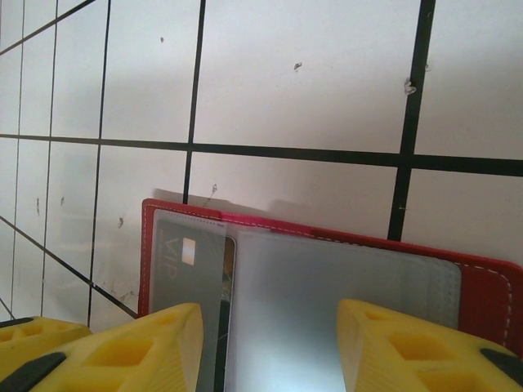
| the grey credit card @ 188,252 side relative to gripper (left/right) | left |
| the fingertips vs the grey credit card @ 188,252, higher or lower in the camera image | lower |
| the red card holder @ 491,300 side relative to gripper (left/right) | right |
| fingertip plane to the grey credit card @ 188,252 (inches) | 2.1 |
